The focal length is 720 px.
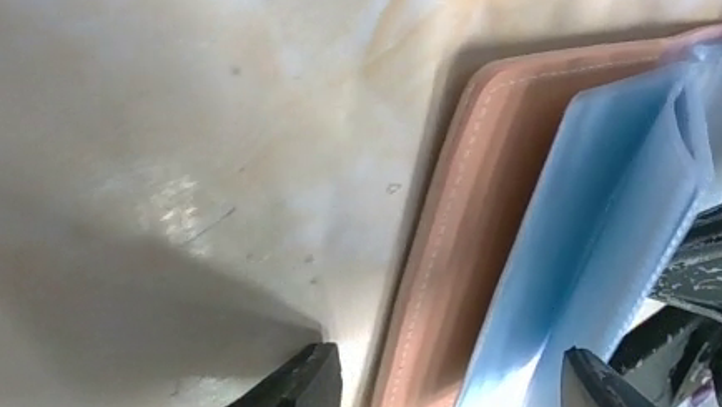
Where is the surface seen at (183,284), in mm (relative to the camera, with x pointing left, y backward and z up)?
(27, -115, -13)

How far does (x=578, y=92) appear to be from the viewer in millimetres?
146

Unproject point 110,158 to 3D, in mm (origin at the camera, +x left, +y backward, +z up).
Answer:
(31, -96, 5)

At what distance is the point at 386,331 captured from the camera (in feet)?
0.529

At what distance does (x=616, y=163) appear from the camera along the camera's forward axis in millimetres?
159

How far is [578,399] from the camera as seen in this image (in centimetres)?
11.9

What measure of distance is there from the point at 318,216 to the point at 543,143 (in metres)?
0.055

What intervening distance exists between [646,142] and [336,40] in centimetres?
8.4

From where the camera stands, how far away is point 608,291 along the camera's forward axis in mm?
160

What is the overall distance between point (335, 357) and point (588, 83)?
77mm

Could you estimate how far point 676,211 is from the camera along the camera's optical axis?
0.470ft

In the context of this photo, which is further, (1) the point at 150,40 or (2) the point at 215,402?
(2) the point at 215,402

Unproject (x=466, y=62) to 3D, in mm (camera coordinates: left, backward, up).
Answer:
(-19, -127, 25)

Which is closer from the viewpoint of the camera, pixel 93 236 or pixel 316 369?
pixel 93 236

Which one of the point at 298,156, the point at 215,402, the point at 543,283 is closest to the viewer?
the point at 298,156

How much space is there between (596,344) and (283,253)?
0.082 m

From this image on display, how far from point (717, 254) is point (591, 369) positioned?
85 mm

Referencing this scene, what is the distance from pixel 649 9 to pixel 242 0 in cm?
10.0

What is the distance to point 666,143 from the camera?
0.495 feet

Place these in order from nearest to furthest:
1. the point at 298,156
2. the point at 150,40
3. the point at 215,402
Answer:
the point at 150,40 → the point at 298,156 → the point at 215,402

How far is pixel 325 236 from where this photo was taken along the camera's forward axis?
0.130 m

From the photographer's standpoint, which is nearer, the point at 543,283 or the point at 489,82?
the point at 489,82

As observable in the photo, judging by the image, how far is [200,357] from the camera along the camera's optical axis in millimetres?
127
